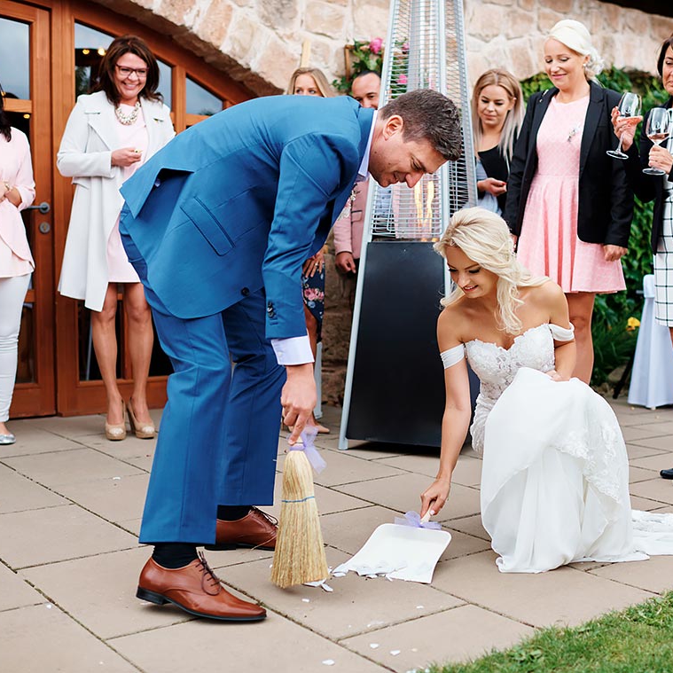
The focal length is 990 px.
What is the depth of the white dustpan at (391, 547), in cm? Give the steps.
Edges: (331, 570), (432, 578)
Real size ≈ 31.3 cm
Size in pixels = √((432 - 331)² + (578 - 570)²) = 101 px
Distance from the camera = focal length · real size / size in pixels = 990 · 31.3 / 101 = 306.8 cm
